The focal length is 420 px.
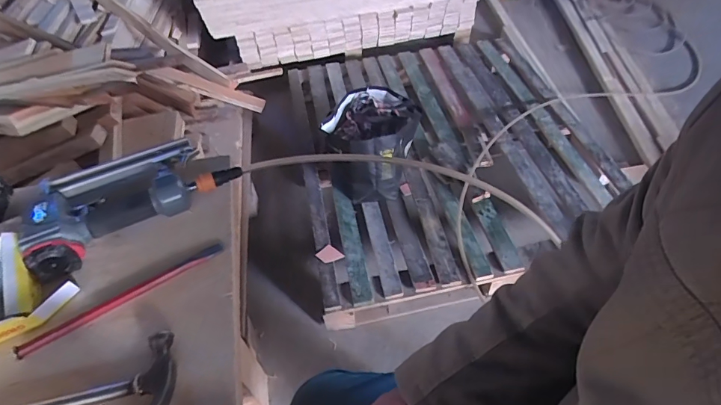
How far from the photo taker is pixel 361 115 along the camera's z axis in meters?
1.245

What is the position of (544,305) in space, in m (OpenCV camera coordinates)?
(0.173, 0.096, 0.396)

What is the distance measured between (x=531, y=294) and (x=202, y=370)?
35.6 cm

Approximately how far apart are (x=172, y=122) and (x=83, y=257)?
0.729m

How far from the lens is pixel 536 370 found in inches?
15.52

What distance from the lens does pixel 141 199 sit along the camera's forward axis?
570 mm

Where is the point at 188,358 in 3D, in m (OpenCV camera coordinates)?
(-0.191, 0.173, 0.469)

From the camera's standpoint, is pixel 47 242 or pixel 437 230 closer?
pixel 47 242

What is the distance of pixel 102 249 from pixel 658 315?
1.978 ft

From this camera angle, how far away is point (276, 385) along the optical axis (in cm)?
105.7

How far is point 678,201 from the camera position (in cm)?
22.5

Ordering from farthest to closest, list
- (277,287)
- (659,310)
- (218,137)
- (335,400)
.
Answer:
(218,137) → (277,287) → (335,400) → (659,310)

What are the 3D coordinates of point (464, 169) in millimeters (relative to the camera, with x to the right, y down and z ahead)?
(325, -101, 1318)

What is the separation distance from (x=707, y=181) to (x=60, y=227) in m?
0.623

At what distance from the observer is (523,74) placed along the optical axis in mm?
1651

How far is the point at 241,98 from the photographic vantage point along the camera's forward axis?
4.536 ft

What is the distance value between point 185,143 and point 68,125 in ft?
2.031

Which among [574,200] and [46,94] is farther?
[574,200]

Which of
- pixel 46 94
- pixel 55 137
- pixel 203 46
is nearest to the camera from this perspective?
pixel 46 94

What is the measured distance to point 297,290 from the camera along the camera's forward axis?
1243mm

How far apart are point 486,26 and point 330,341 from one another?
5.192 feet

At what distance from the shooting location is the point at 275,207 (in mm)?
1287

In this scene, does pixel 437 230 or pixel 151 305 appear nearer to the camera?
pixel 151 305
